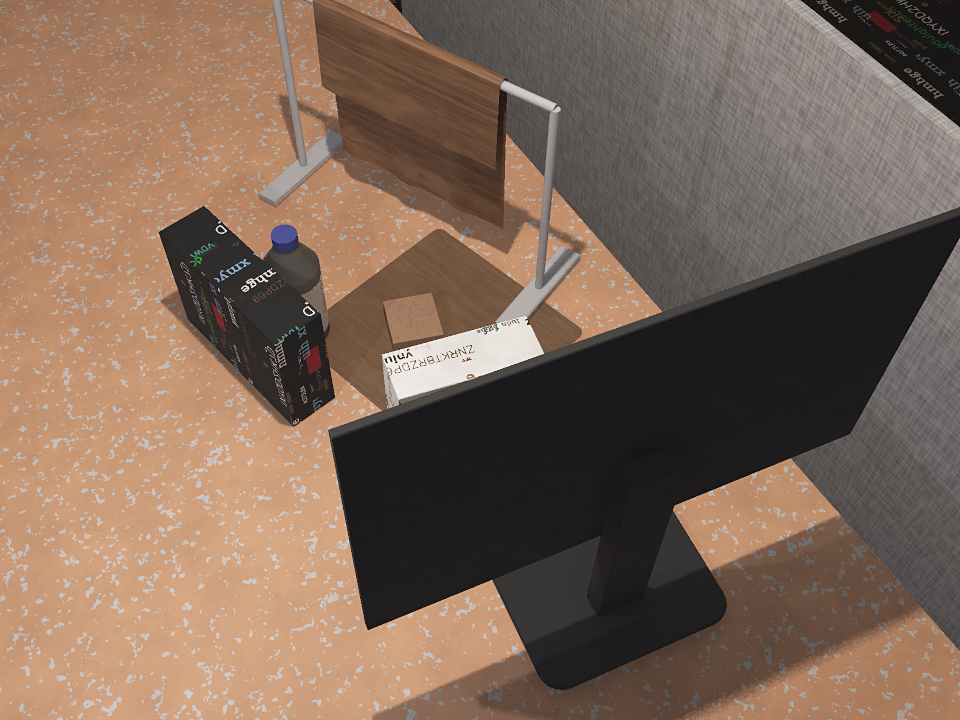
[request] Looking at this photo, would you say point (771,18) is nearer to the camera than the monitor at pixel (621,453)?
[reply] no
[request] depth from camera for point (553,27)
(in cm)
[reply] 182.2
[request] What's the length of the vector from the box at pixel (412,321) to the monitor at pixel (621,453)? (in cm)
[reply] 48.8
